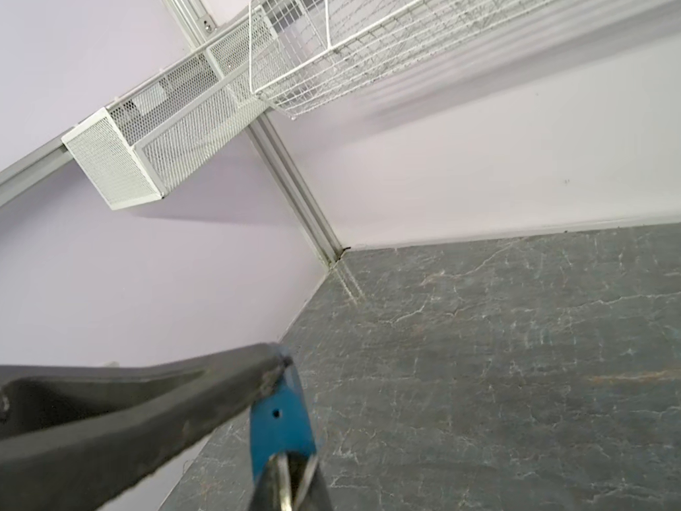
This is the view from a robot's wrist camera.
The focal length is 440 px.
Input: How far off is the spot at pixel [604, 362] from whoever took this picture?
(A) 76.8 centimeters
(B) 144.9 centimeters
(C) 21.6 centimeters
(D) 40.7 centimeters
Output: (D)
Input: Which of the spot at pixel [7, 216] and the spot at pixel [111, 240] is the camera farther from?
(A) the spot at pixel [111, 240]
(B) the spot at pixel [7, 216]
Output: (A)
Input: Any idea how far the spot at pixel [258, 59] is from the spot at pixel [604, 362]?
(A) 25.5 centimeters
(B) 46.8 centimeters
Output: (B)
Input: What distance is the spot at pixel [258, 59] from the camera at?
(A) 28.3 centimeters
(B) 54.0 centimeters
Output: (B)
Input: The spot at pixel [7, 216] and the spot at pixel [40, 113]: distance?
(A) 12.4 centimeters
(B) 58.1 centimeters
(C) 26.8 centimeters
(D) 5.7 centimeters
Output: (A)
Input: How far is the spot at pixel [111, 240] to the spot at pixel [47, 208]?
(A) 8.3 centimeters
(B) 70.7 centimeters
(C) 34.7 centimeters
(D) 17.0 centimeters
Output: (A)
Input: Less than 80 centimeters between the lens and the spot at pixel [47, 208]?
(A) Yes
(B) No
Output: (A)
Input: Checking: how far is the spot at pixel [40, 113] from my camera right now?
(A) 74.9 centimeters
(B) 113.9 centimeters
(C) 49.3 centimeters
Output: (C)
